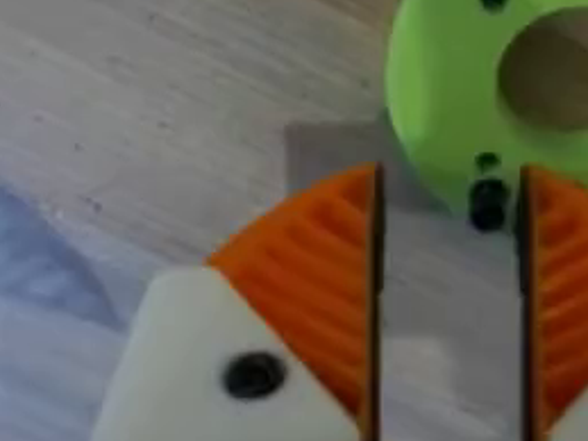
### How far into the scene is the small dark screw near [486, 205], counting from the camera?
Roughly 8.3 in from the viewpoint.

### Measure how far the small dark screw near [486, 205] and the bright green disc near [586, 44] are from each other.
Just about 1.9 in.

### Identify the one closer to the camera: the bright green disc near [586, 44] or pixel [110, 328].
Looks like the bright green disc near [586, 44].

### Tell me the distance between pixel [155, 87] and pixel [107, 167].
About 1.1 in.

### Camera distance of pixel [144, 44]?
8.6 in or so.

### Let me know the depth of pixel [282, 142].
I'd estimate 8.8 in.

### what is distance of pixel [107, 167] to the camera
It's 9.4 in away.

